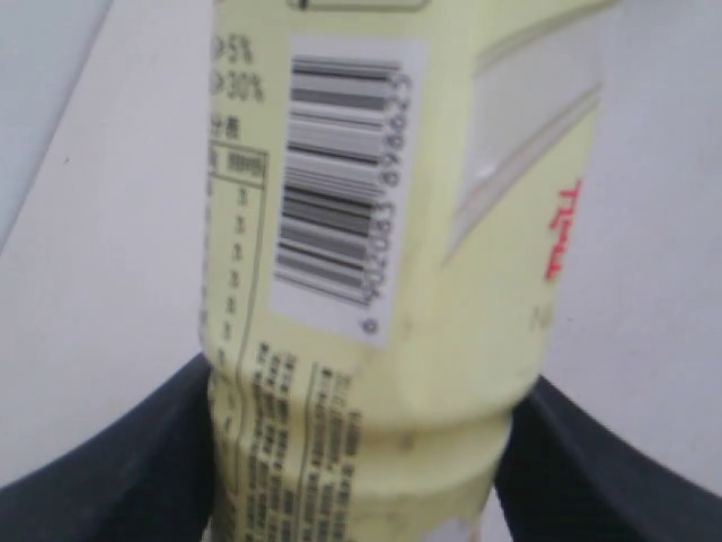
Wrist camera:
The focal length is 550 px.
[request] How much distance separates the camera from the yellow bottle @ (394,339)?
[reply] 0.069 m
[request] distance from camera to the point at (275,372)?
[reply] 0.076 m
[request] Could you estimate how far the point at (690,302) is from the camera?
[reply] 0.224 m
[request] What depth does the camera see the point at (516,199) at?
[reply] 0.069 m
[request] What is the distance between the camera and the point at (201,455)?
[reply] 0.095 m
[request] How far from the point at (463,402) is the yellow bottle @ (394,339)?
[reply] 0.014 m
